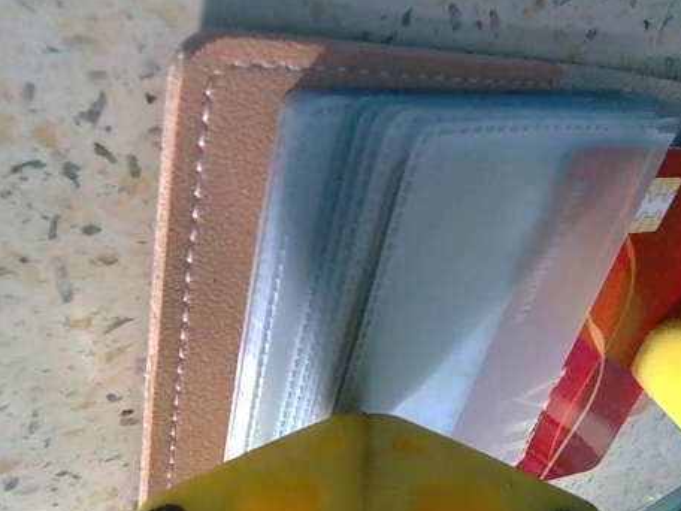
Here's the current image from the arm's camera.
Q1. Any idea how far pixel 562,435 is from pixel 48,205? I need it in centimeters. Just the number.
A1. 11.8

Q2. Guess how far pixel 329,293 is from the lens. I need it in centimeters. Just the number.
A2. 7.8

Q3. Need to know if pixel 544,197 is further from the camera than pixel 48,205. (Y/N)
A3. Y

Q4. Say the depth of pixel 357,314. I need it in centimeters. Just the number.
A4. 8.0

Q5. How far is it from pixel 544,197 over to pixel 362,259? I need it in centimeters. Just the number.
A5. 3.0

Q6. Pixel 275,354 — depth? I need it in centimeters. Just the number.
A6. 8.3

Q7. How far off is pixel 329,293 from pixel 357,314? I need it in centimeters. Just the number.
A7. 0.5

